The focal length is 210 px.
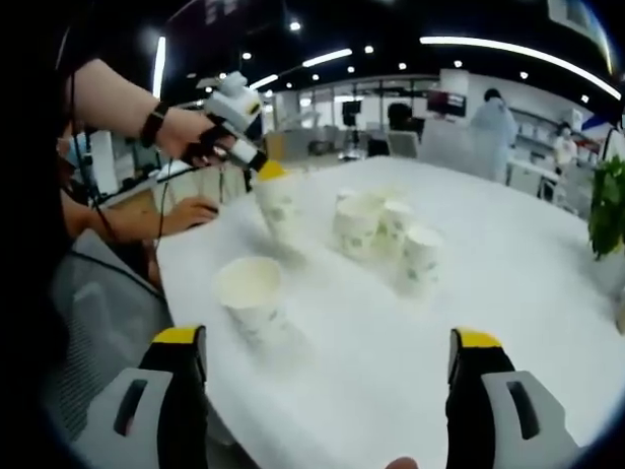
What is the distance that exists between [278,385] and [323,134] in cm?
554.3

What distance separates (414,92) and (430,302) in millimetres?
5676

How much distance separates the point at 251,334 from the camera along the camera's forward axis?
19.7 centimetres

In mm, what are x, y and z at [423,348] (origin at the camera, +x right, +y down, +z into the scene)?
(118, 125, 187)

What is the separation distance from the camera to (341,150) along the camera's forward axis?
5.204 meters

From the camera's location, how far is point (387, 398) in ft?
0.482

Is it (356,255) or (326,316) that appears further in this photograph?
(356,255)

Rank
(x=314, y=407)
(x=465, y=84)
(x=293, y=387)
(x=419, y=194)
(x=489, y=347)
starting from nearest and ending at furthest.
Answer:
(x=489, y=347), (x=314, y=407), (x=293, y=387), (x=419, y=194), (x=465, y=84)

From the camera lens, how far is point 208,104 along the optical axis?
0.817ft

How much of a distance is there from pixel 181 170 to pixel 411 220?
0.599m

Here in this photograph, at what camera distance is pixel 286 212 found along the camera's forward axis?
27.3 centimetres

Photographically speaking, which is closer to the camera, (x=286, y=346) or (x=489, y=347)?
(x=489, y=347)

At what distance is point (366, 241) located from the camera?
322mm

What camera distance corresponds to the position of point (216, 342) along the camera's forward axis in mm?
217

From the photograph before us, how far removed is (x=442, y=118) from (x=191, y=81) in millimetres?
5374

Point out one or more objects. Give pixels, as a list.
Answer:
- plant [613, 206]

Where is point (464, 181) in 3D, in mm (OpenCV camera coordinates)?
(642, -230, 733)

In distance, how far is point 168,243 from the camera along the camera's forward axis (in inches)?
17.53
